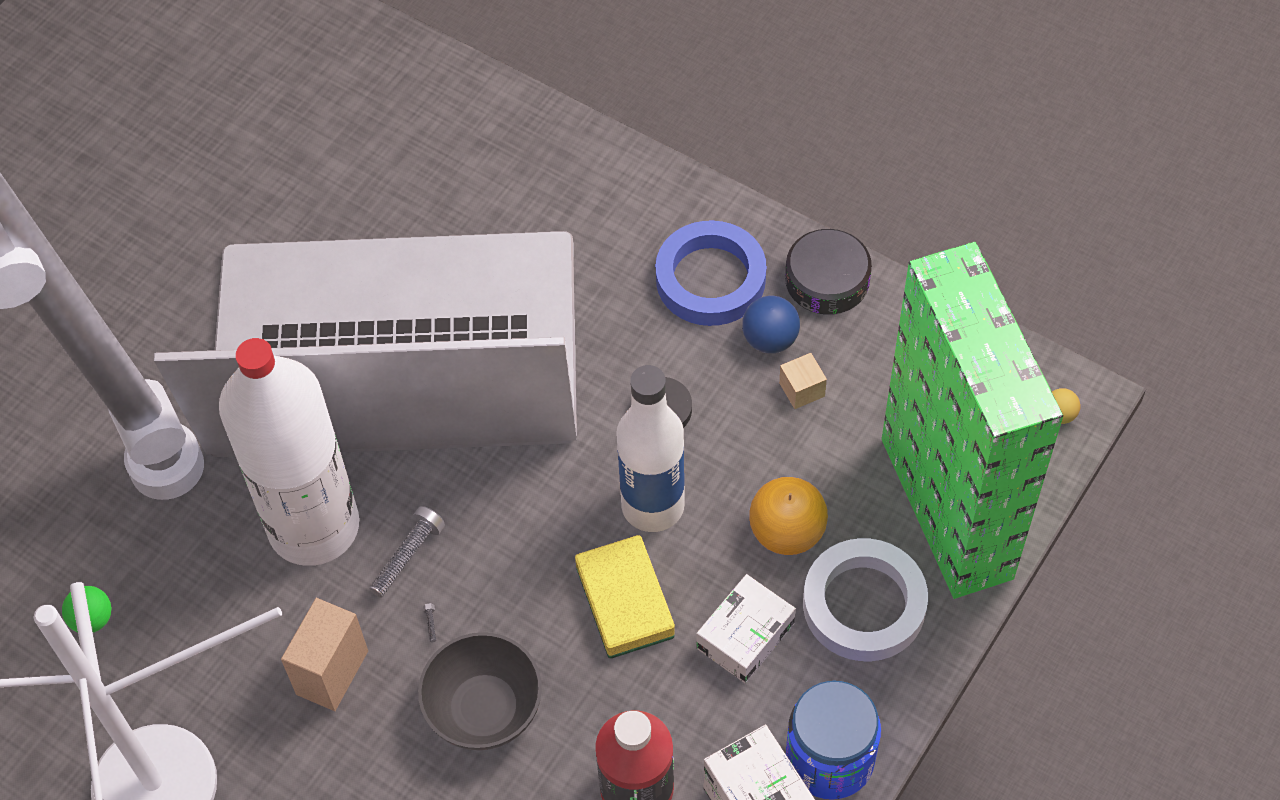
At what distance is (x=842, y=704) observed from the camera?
1810mm

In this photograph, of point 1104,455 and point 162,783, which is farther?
point 1104,455

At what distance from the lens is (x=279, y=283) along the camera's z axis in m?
2.138

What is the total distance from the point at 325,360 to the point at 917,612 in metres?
0.578

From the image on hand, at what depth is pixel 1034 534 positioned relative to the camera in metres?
1.991

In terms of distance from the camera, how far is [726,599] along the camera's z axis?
6.315 ft

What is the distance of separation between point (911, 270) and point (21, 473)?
886 mm

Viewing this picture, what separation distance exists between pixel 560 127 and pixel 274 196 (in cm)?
30.8

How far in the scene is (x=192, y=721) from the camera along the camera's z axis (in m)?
1.917

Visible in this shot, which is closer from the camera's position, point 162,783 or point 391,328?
point 162,783

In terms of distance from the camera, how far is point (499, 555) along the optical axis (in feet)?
6.538

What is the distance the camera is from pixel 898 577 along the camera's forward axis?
1957mm

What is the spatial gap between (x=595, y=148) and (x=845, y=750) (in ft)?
2.440

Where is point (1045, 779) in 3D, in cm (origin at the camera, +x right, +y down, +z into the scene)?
(48.5, 45.4, 253.8)

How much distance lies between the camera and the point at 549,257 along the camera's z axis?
2146 mm

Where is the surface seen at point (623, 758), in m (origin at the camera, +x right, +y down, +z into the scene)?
(-0.014, 0.298, 1.765)

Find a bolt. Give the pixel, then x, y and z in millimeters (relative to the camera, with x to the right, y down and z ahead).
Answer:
[430, 621], at (-193, 204, 1952)

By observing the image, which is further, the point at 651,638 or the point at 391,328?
the point at 391,328
